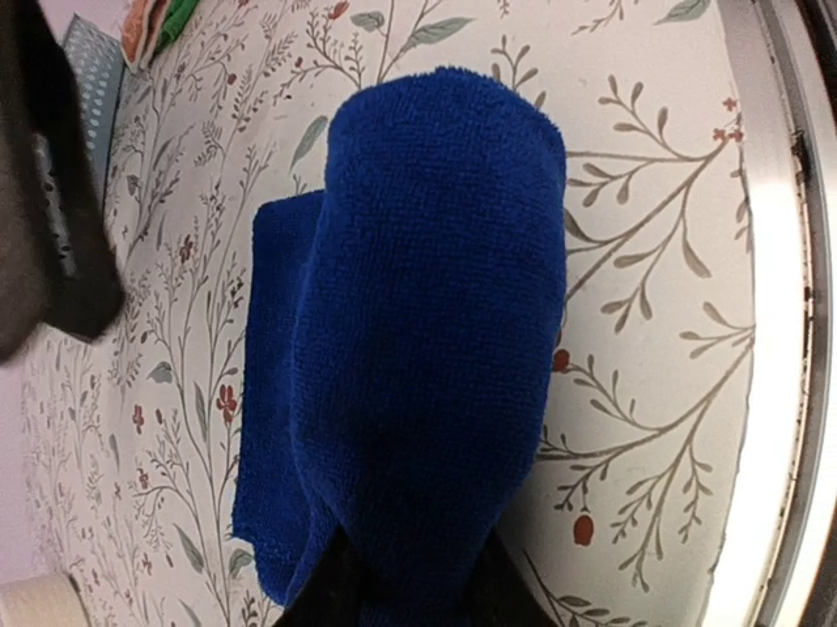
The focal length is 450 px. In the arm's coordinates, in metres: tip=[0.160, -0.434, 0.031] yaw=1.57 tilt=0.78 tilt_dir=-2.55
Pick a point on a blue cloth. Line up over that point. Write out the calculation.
Blue cloth: at (399, 404)
Spot straight below the gripper: (463, 504)
Error right in the image ≈ 0.010 m (measured in the arm's xy plane; from this camera angle, the point appears left of the landing spot)
Error up in the image ≈ 0.032 m
Image right, in the arm's axes = (cos(yaw), sin(yaw)) = (cos(1.57), sin(1.57)) = (0.001, 1.000)
Image up, in the arm's axes = (-sin(yaw), cos(yaw)) = (-1.000, 0.001)
Move = error right * image right + error up * image up = 0.010 * (0.001, 1.000) + 0.032 * (-1.000, 0.001) = (-0.032, 0.010) m
Goal = tip + move = (0.160, -0.434) + (-0.032, 0.010) = (0.128, -0.424) m
Distance to move = sqrt((-0.032)^2 + 0.010^2) = 0.034 m
Lined up to begin with (within 0.02 m)? 0.034 >= 0.02, so no
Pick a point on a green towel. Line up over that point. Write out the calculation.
Green towel: at (178, 18)
Spot straight below the gripper: (463, 504)
Error right in the image ≈ -0.233 m
Error up in the image ≈ 0.320 m
Image right, in the arm's axes = (cos(yaw), sin(yaw)) = (cos(1.57), sin(1.57)) = (0.001, 1.000)
Image up, in the arm's axes = (-sin(yaw), cos(yaw)) = (-1.000, 0.001)
Move = error right * image right + error up * image up = -0.233 * (0.001, 1.000) + 0.320 * (-1.000, 0.001) = (-0.320, -0.233) m
Goal = tip + move = (0.160, -0.434) + (-0.320, -0.233) = (-0.160, -0.667) m
Distance to move = sqrt((-0.320)^2 + (-0.233)^2) = 0.396 m
Lined up to begin with (within 0.02 m)? 0.396 >= 0.02, so no
